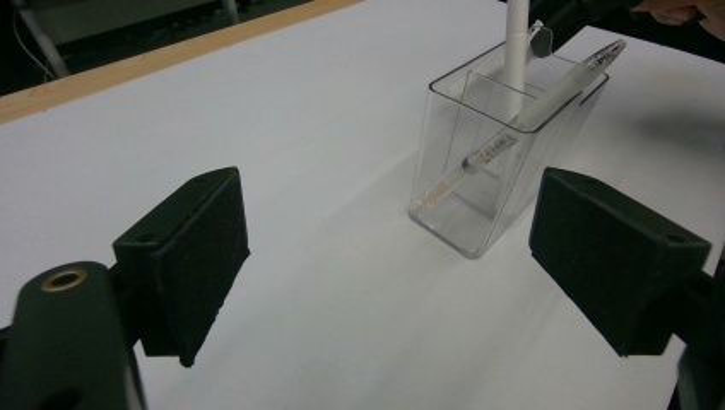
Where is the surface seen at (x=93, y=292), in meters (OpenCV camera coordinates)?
(-0.044, 0.014, 0.060)

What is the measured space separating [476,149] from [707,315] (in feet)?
0.447

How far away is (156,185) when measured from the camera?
0.285m

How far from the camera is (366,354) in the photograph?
19.8 centimetres

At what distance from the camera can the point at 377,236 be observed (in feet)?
0.837

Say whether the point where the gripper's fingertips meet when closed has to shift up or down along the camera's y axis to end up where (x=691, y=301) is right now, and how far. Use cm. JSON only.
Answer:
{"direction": "down", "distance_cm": 2.3}

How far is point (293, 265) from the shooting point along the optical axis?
237 millimetres

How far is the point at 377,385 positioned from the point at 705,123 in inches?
16.02

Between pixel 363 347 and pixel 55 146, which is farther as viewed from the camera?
pixel 55 146

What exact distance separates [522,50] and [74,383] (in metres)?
0.259

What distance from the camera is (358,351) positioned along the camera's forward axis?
199 mm

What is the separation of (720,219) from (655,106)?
0.159 m

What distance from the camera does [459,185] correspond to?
215 millimetres

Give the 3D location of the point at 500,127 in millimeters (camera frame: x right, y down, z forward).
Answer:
(65, -37, 176)

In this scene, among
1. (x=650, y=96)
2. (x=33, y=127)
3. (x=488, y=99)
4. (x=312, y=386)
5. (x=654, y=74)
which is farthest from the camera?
(x=654, y=74)

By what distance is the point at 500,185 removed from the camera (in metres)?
0.197

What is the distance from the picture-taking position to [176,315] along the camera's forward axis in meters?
0.070

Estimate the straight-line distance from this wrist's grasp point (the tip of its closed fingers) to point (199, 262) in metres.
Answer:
0.052

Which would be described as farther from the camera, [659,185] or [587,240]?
[659,185]

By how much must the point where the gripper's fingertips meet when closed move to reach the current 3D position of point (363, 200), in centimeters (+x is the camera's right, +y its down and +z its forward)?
(-0.4, 0.1, 17.1)

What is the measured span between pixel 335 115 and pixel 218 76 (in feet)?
0.497

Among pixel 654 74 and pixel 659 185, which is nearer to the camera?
pixel 659 185

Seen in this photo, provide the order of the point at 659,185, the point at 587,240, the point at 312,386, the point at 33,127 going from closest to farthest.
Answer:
the point at 587,240 → the point at 312,386 → the point at 659,185 → the point at 33,127

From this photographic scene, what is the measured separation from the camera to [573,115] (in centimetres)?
21.9

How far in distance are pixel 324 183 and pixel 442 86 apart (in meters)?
0.122

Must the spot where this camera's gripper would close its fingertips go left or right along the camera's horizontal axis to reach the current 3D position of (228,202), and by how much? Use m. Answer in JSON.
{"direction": "left", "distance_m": 0.037}

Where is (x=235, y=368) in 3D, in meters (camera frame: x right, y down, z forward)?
(-0.066, 0.085, 0.192)
